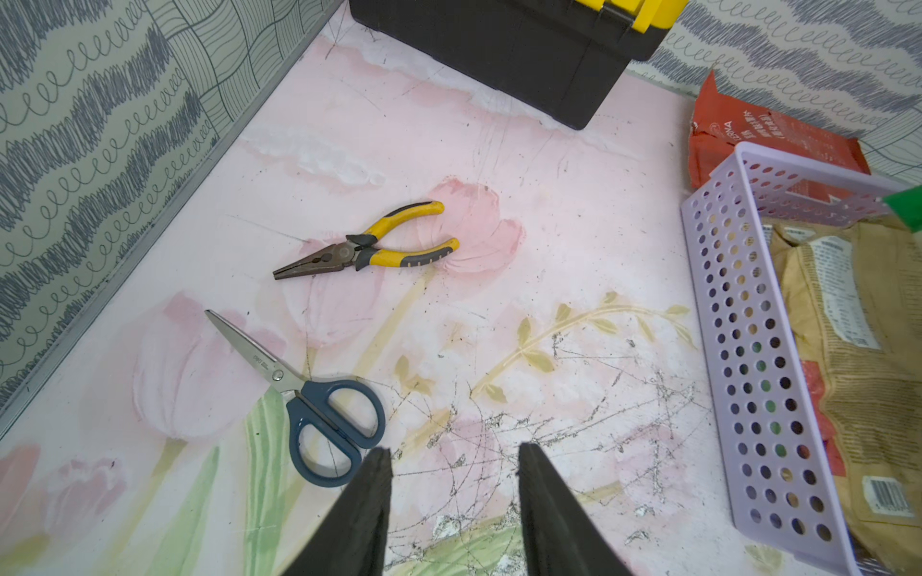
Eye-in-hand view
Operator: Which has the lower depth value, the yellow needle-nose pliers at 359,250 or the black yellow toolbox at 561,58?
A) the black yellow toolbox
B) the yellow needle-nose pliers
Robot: B
